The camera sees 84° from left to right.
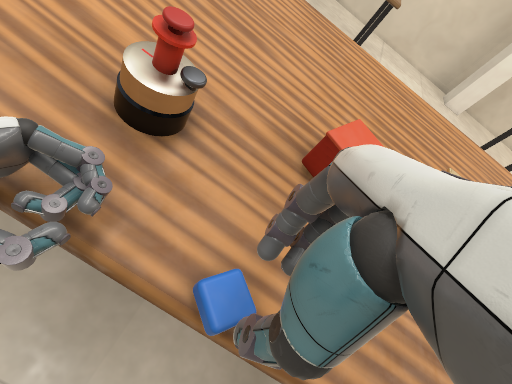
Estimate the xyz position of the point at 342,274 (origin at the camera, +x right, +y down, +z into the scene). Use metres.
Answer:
(0.028, 0.027, 0.093)

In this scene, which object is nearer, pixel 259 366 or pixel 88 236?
pixel 88 236

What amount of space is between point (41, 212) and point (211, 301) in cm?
18.4

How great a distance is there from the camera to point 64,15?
1.516 ft

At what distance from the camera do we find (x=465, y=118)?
4.54 meters

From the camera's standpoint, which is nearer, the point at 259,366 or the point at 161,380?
the point at 259,366

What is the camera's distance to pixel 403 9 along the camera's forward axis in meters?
4.21

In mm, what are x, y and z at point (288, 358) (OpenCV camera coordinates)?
(13, 66, 114)

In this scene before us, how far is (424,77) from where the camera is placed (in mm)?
4624

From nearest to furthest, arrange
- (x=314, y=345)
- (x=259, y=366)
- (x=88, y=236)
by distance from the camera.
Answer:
(x=314, y=345)
(x=88, y=236)
(x=259, y=366)

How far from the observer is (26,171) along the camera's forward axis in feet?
1.04

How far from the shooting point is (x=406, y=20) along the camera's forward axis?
14.051 ft

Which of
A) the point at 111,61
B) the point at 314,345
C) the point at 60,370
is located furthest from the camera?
the point at 60,370

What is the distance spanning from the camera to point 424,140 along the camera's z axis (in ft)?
3.10

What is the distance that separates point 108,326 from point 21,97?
2.743ft

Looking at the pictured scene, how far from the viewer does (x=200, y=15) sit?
26.25 inches

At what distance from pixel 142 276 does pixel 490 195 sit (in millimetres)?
324

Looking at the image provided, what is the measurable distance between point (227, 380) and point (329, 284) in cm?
114.6

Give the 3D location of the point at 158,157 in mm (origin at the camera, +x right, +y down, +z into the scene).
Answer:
(-139, -49, 409)

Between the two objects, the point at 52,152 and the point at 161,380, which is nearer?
the point at 52,152

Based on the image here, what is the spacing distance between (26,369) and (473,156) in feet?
5.40

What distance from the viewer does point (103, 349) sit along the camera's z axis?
0.91m

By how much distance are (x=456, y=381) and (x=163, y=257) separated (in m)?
0.32
